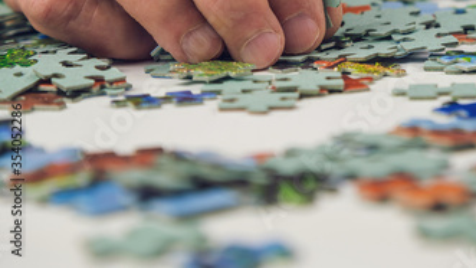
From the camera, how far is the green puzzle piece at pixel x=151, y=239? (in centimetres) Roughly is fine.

About 26 centimetres

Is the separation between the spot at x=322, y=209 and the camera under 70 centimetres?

Yep

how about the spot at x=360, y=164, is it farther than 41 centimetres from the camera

Nope

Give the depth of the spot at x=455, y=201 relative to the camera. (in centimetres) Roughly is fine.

About 27 centimetres

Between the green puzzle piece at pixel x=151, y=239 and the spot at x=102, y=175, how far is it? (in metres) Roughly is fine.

About 0.03 metres

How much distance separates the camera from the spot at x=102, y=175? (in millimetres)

About 282 millimetres

